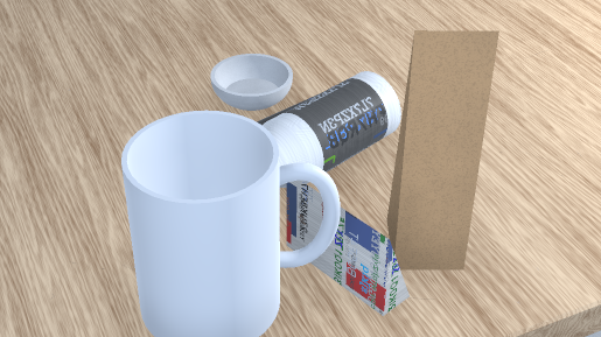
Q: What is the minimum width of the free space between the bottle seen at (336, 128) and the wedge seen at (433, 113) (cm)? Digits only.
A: 5.5
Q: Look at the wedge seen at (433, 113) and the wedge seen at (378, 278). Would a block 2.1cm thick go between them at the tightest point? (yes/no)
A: no
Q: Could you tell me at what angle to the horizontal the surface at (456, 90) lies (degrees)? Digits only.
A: 90
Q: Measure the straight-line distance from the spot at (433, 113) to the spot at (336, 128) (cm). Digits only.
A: 13.3
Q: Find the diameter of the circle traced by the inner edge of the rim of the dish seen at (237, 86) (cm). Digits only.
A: 6.0
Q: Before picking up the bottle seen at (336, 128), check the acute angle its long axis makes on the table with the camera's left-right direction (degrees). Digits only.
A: 44
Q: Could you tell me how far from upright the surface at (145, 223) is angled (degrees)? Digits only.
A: 0
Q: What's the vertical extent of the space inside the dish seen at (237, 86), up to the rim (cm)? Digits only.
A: 1.8
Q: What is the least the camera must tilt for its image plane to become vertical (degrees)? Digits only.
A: 37
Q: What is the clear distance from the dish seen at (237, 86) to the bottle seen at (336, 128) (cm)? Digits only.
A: 4.4
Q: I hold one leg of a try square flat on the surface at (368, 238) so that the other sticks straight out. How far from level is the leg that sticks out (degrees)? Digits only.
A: 0
